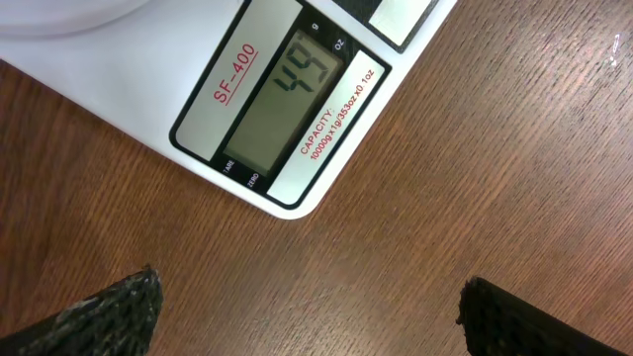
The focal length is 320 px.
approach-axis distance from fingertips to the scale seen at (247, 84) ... 5 cm
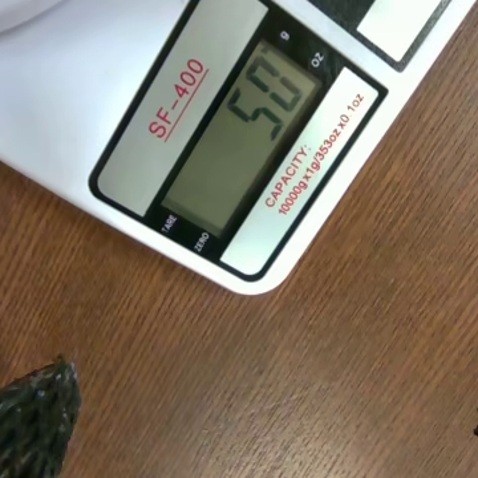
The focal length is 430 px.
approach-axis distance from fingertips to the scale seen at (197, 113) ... 5 cm
